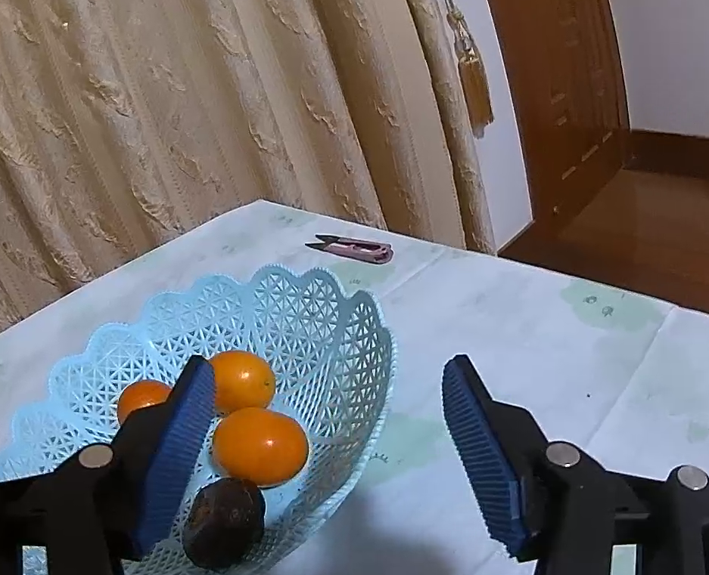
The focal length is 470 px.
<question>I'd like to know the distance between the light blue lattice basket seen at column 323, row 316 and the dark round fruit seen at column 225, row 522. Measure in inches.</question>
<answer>4.9 inches.</answer>
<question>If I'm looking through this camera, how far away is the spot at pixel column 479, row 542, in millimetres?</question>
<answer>153 millimetres.</answer>
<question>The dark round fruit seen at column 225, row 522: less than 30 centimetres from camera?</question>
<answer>Yes.</answer>
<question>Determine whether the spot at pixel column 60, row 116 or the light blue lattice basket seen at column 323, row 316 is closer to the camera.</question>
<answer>The light blue lattice basket seen at column 323, row 316.</answer>
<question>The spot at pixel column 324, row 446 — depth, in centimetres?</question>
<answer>21.2 centimetres.</answer>
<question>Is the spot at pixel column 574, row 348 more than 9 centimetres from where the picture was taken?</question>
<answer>Yes.</answer>
